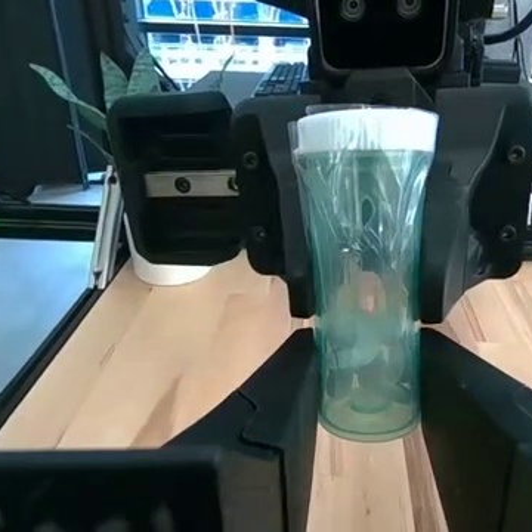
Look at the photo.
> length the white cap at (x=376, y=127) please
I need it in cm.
3 centimetres
